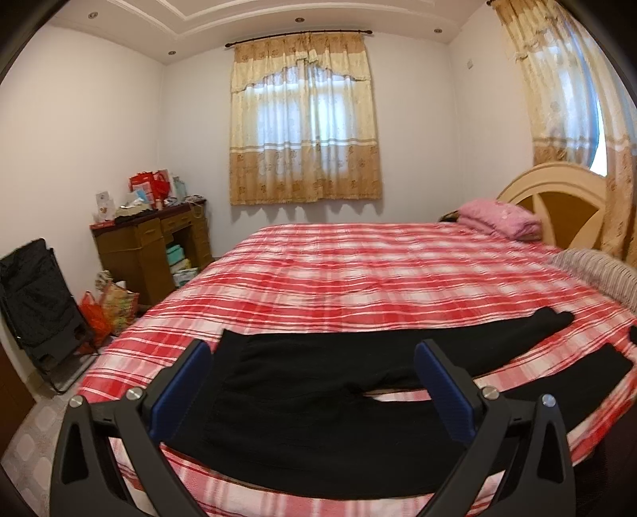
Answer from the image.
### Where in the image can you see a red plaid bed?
358,271

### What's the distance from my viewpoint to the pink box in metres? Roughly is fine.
no pink box visible

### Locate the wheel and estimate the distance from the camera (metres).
not in this picture

